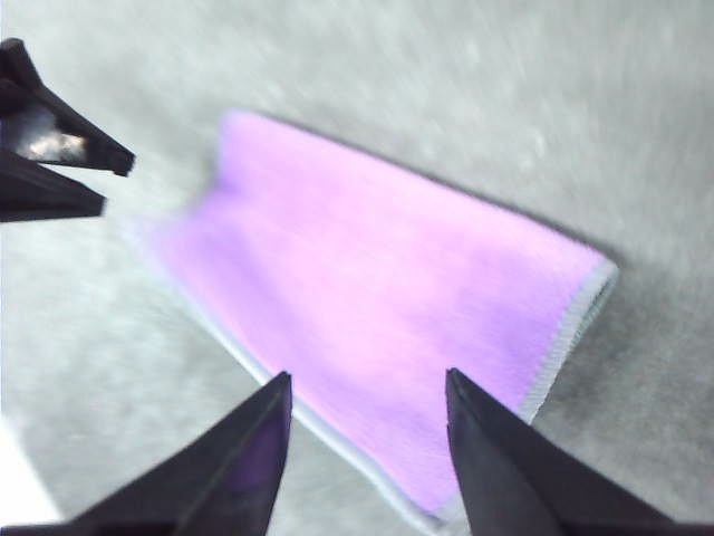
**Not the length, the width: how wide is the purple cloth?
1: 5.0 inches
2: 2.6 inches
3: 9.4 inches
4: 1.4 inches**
1

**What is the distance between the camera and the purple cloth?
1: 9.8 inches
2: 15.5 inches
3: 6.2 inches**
1

